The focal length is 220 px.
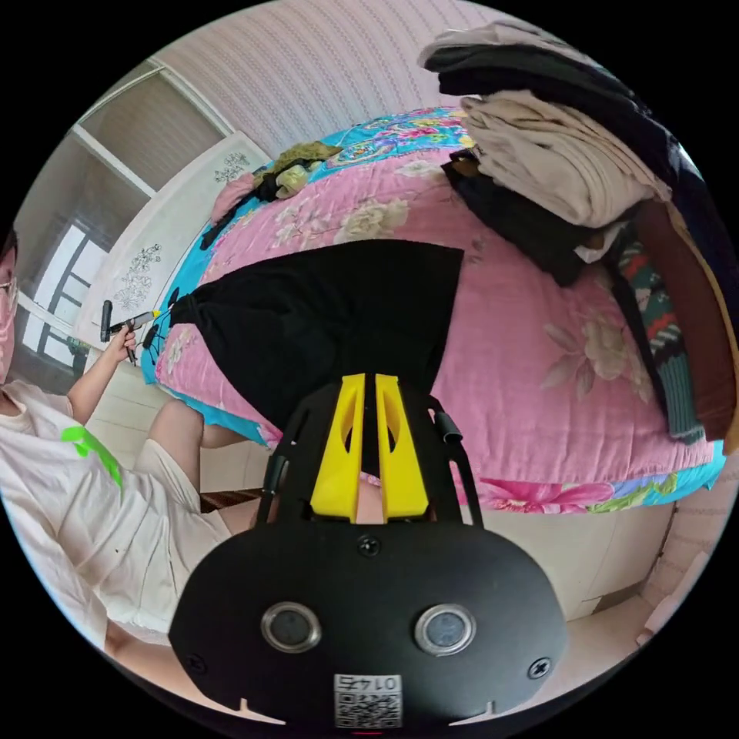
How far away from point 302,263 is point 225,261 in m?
0.432

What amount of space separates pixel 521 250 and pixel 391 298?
20.7 centimetres

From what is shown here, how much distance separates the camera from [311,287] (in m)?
0.347

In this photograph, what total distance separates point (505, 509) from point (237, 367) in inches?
19.32

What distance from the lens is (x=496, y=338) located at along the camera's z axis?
0.210 m

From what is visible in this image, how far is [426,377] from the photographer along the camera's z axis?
230 mm

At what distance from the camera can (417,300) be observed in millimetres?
262

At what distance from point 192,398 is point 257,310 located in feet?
1.080

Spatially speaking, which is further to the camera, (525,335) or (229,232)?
(229,232)

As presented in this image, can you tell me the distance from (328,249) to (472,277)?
0.275m

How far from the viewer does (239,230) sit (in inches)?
25.92

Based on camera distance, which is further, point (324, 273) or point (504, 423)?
point (324, 273)

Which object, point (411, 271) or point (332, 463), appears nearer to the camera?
point (332, 463)

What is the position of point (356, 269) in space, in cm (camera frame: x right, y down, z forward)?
(-1.5, -17.3, 32.2)

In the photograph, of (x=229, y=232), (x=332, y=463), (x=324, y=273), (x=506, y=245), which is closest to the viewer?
(x=332, y=463)

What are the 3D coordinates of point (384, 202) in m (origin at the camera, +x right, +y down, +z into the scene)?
(0.039, -0.366, 0.368)

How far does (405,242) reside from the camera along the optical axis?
305 millimetres

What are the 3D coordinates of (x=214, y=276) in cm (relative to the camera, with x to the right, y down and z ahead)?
(-51.6, -34.1, 58.2)

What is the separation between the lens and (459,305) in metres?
0.239

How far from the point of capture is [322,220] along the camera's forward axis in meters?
0.441

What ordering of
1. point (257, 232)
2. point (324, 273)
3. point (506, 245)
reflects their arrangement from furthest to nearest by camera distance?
1. point (257, 232)
2. point (324, 273)
3. point (506, 245)

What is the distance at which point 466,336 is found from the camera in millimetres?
225

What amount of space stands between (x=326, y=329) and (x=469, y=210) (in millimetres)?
327
